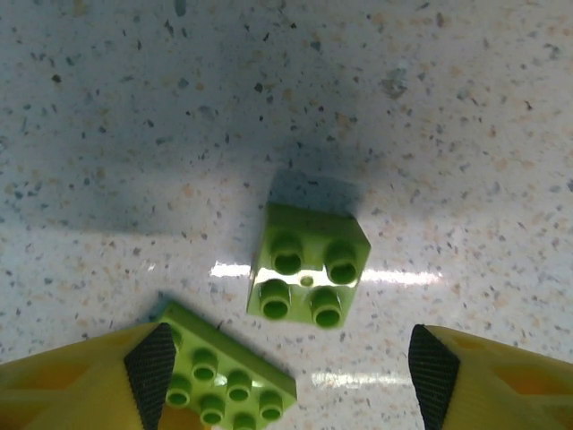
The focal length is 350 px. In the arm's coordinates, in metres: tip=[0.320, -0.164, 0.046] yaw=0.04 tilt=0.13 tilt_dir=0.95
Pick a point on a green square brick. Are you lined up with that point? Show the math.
Green square brick: pixel (307, 269)
Going straight down, the gripper lands at: (288, 314)
Gap right in the image: about 0.006 m
Gap up in the image: about 0.014 m
Image right, in the arm's axes = (cos(yaw), sin(yaw)) = (cos(0.04), sin(0.04)) = (0.999, 0.040)
Image up, in the arm's axes = (-sin(yaw), cos(yaw)) = (-0.040, 0.999)
Move = gap right * image right + gap up * image up = 0.006 * (0.999, 0.040) + 0.014 * (-0.040, 0.999) = (0.005, 0.014) m
New position = tip + move = (0.320, -0.164) + (0.005, 0.014) = (0.325, -0.150) m
Distance to move = sqrt(0.005^2 + 0.014^2) = 0.015 m
Lined up (within 0.02 m)? 0.015 < 0.02, so yes
